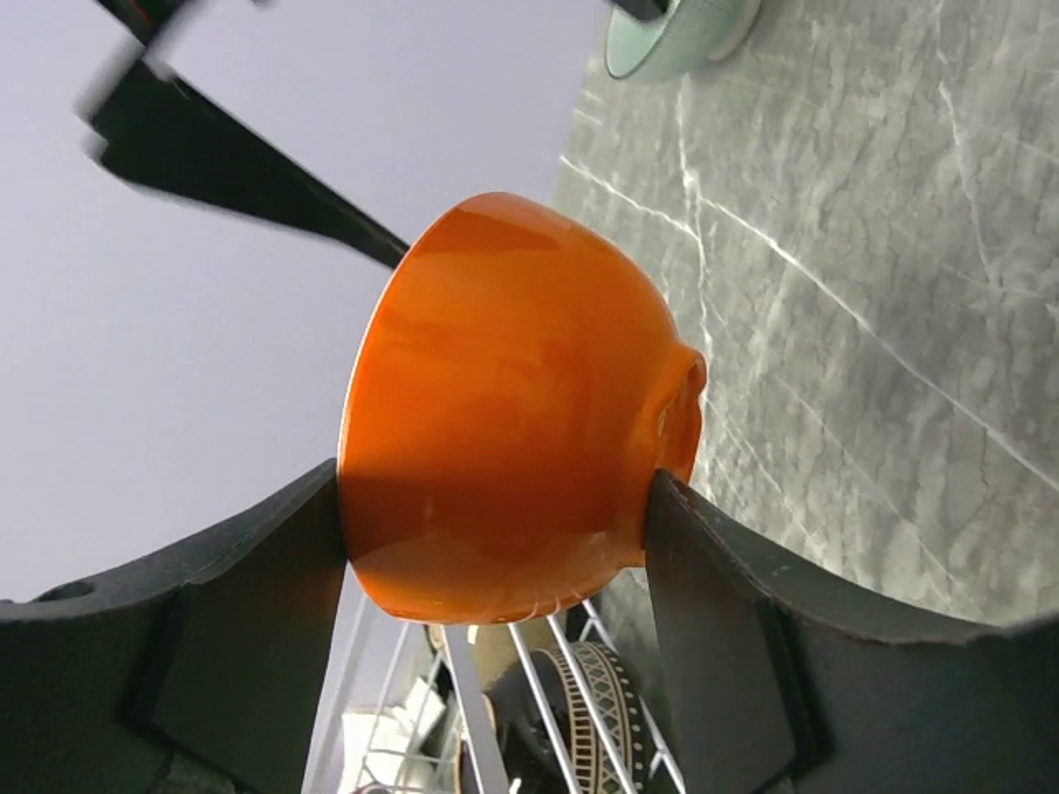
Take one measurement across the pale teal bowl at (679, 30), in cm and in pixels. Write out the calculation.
Real size ≈ 8.8 cm
Edges: (606, 41), (743, 41)
Size in pixels = 743 - 606 = 137 px
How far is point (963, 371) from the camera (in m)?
0.212
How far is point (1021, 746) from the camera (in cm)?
4.0
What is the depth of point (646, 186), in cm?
45.5
